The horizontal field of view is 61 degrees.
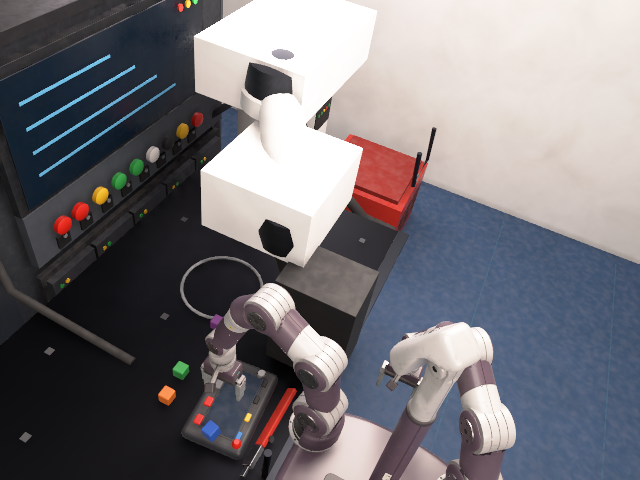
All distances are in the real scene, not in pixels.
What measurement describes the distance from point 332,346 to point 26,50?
50.28 inches

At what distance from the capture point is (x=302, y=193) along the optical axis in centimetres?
155.4

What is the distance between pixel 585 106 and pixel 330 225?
2350mm

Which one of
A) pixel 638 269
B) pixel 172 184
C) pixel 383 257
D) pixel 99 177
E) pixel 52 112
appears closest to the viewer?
pixel 52 112

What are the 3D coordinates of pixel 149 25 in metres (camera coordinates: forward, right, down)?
(2.029, -0.638, -0.802)

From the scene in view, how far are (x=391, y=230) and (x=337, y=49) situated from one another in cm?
88.3

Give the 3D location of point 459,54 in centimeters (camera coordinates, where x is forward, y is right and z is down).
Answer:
(344.3, 88.5, -117.7)

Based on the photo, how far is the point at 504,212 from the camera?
4.01 metres

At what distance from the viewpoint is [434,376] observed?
79.9 centimetres

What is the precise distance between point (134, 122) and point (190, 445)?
1.27 m

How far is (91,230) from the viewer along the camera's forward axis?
2.27m

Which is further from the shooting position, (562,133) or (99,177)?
(562,133)

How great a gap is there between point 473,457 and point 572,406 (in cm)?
211.0

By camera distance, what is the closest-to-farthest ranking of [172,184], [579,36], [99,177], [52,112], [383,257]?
[52,112], [99,177], [383,257], [172,184], [579,36]

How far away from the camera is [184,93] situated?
95.69 inches

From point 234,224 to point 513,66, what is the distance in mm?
2460

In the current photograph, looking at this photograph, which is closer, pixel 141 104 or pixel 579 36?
pixel 141 104

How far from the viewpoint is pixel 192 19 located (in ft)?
7.43

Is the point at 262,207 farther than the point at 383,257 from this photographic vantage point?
No

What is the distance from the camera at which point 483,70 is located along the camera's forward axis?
3441mm

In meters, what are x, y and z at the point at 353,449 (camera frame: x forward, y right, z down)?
(1.322, 0.082, 0.510)

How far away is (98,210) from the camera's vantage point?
7.201 feet

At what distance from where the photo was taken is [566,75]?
3252 mm
